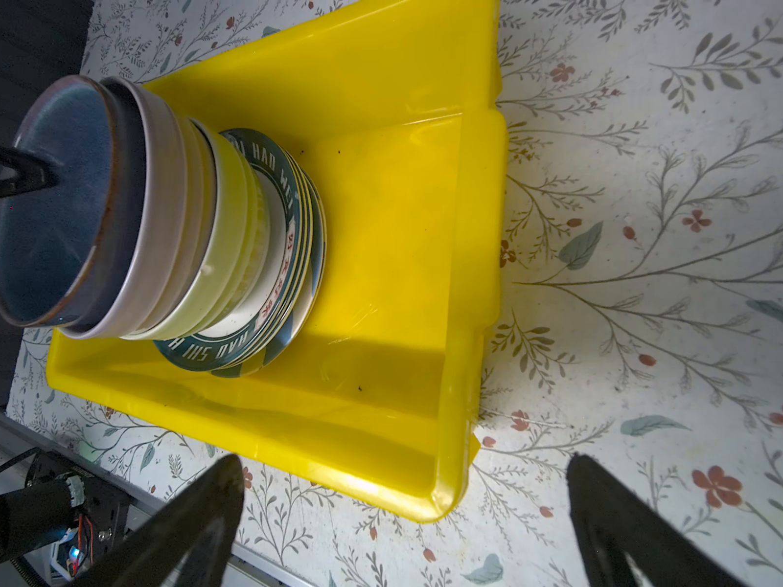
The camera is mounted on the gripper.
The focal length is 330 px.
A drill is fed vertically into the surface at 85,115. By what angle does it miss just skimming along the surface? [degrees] 53°
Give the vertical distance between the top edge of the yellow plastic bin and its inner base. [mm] 93 mm
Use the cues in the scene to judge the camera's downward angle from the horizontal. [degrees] 62°
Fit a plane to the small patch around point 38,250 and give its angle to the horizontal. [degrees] 33°
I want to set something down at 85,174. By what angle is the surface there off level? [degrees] 16°
